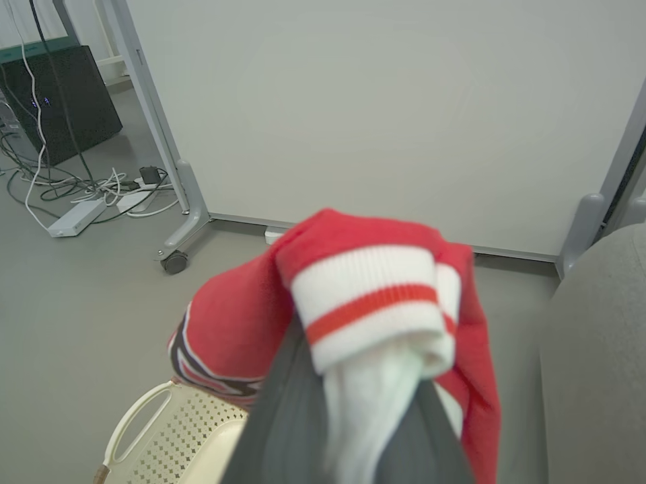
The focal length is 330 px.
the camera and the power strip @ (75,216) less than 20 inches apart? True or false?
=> False.
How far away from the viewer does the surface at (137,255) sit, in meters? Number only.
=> 1.000
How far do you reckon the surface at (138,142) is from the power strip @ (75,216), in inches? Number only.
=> 31.3
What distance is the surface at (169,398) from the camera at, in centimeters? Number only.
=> 46.8
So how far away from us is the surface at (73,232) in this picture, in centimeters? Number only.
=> 112.4
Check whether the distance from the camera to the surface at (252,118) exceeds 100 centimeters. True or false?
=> False.
